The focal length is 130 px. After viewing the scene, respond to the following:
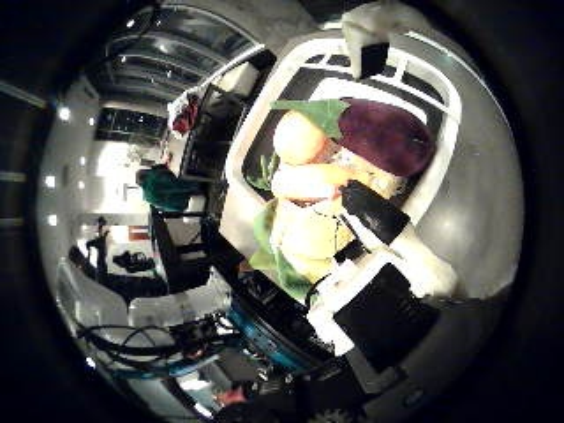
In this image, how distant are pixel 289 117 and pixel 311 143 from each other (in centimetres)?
5.1

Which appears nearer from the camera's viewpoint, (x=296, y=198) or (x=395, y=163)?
(x=395, y=163)

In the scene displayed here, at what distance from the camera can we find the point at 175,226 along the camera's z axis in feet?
8.285

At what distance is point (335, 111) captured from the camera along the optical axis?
11.2cm

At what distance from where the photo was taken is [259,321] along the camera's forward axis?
12.12 inches

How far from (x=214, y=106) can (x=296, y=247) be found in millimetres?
3219

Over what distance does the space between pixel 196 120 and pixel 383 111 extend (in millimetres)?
1381

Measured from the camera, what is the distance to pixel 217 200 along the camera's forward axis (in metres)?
1.789

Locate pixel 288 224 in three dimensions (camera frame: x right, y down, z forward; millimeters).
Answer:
(8, 16, 134)

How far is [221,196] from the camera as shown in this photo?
5.675 feet

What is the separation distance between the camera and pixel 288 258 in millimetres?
115

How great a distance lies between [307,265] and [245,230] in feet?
1.091

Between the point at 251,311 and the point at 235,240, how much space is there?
23.9 cm

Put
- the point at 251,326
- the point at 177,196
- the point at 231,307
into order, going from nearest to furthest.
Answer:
1. the point at 251,326
2. the point at 231,307
3. the point at 177,196

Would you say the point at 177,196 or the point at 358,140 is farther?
the point at 177,196

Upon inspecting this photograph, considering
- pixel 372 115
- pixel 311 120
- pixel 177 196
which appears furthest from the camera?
pixel 177 196

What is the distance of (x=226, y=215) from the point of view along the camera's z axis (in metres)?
0.484

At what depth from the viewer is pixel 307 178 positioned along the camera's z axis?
18.2 centimetres

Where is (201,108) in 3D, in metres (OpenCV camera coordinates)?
(-0.713, -0.913, 0.903)

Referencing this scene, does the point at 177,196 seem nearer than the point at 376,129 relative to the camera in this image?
No

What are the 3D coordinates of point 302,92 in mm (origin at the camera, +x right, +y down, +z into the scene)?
(51, -267, 240)

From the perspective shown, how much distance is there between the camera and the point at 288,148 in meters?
0.185

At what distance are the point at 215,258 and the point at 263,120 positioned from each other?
685 millimetres
